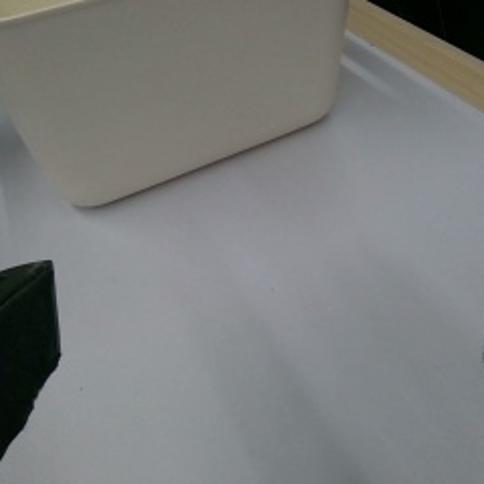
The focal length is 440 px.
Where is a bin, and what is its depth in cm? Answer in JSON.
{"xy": [152, 91], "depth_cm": 27.7}
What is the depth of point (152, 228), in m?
0.318
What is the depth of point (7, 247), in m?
0.320
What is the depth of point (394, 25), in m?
0.522
